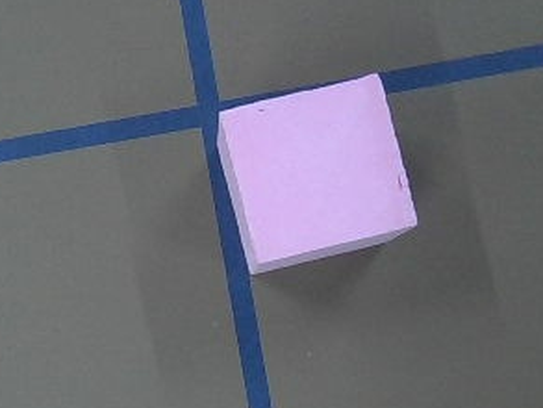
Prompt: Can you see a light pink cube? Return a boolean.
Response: true

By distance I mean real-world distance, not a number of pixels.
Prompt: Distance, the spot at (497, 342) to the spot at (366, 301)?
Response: approximately 0.060 metres

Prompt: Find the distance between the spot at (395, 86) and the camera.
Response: approximately 0.402 metres

